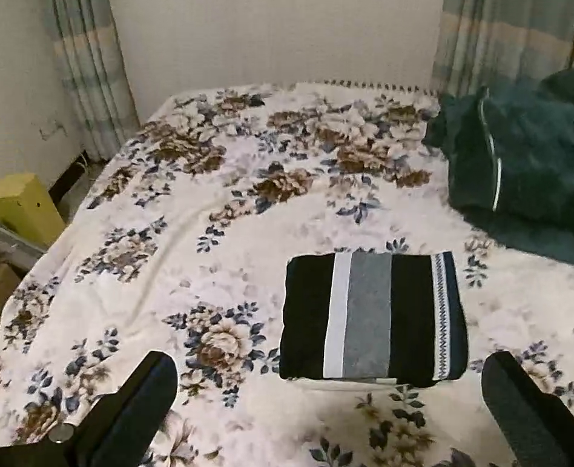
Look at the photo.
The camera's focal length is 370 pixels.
viewer distance to pixel [387, 302]:
543 millimetres
more distant: pixel [406, 22] or pixel [49, 336]:
Pixel [406, 22]
pixel [259, 384] camera range:
563 millimetres
pixel [147, 193] depth from viewpoint:
922 millimetres
estimated depth of pixel [419, 102]:
1139 millimetres
pixel [352, 412] z distance from camera:
521 millimetres
